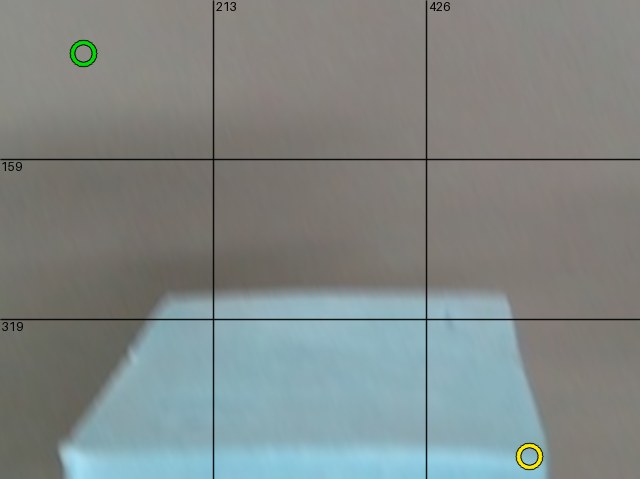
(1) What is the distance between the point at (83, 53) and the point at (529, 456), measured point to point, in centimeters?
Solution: Approx. 23cm
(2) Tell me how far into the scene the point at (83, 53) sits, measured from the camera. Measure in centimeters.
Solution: Approx. 30cm
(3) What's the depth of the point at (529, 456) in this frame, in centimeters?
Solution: Approx. 11cm
